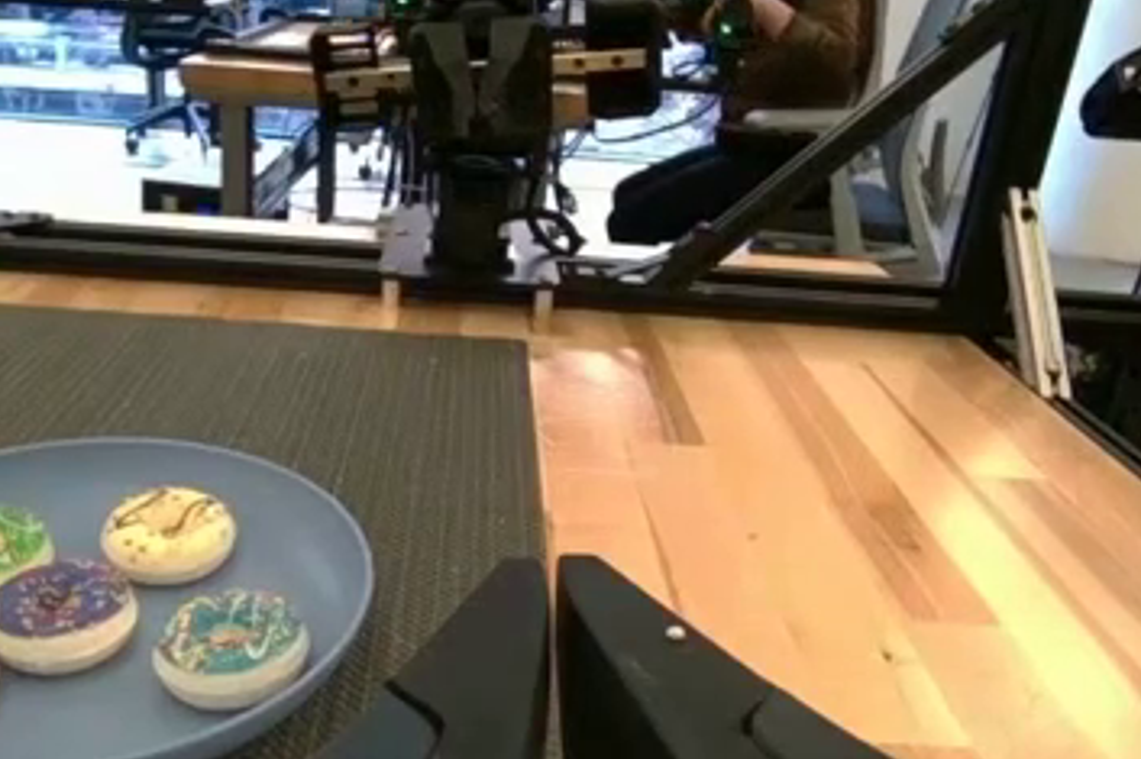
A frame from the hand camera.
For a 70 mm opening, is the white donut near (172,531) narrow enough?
yes
